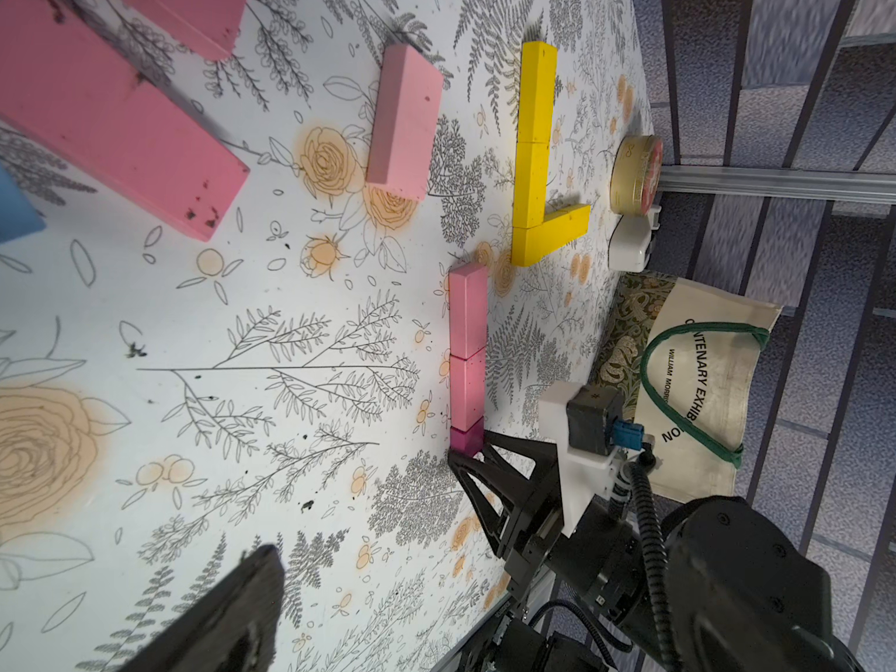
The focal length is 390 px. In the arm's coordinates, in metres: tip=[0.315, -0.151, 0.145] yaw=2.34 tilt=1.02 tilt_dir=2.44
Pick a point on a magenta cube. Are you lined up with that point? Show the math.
Magenta cube: at (466, 442)
Where the gripper would land if it went straight down: (204, 409)
Error right in the picture ≈ 0.167 m
Error up in the picture ≈ -0.111 m
Picture right, in the arm's axes = (cos(yaw), sin(yaw)) = (cos(2.34), sin(2.34)) = (-0.696, 0.718)
Picture up, in the arm's axes = (-sin(yaw), cos(yaw)) = (-0.718, -0.696)
Move = error right × picture right + error up × picture up = 0.167 × (-0.696, 0.718) + (-0.111) × (-0.718, -0.696) = (-0.037, 0.197) m
Goal = tip + move = (0.315, -0.151) + (-0.037, 0.197) = (0.278, 0.046) m
Length of the move = √((-0.037)² + 0.197²) = 0.200 m
Lined up (within 0.02 m)? 0.200 ≥ 0.02, so no
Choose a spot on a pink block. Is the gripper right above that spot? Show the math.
Pink block: at (30, 63)
Where the gripper would land if it went straight down: (204, 409)
Error right in the picture ≈ -0.020 m
Error up in the picture ≈ 0.104 m
Picture right, in the arm's axes = (cos(yaw), sin(yaw)) = (cos(2.34), sin(2.34)) = (-0.696, 0.718)
Picture up, in the arm's axes = (-sin(yaw), cos(yaw)) = (-0.718, -0.696)
Move = error right × picture right + error up × picture up = -0.020 × (-0.696, 0.718) + 0.104 × (-0.718, -0.696) = (-0.061, -0.087) m
Goal = tip + move = (0.315, -0.151) + (-0.061, -0.087) = (0.254, -0.238) m
Length of the move = √((-0.061)² + (-0.087)²) = 0.106 m
Lined up (within 0.02 m)? 0.106 ≥ 0.02, so no
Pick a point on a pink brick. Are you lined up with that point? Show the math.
Pink brick: at (466, 277)
Where the gripper would land if it went straight down: (204, 409)
Error right in the picture ≈ 0.160 m
Error up in the picture ≈ 0.019 m
Picture right, in the arm's axes = (cos(yaw), sin(yaw)) = (cos(2.34), sin(2.34)) = (-0.696, 0.718)
Picture up, in the arm's axes = (-sin(yaw), cos(yaw)) = (-0.718, -0.696)
Move = error right × picture right + error up × picture up = 0.160 × (-0.696, 0.718) + 0.019 × (-0.718, -0.696) = (-0.125, 0.102) m
Goal = tip + move = (0.315, -0.151) + (-0.125, 0.102) = (0.190, -0.049) m
Length of the move = √((-0.125)² + 0.102²) = 0.161 m
Lined up (within 0.02 m)? 0.161 ≥ 0.02, so no
